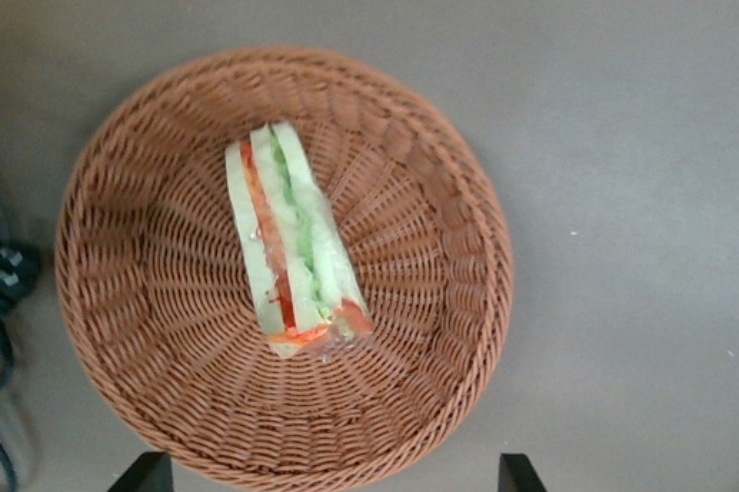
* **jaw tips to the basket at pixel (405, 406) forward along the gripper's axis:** 22.2 cm
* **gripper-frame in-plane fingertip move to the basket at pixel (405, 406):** Right 3.0 cm / down 7.3 cm
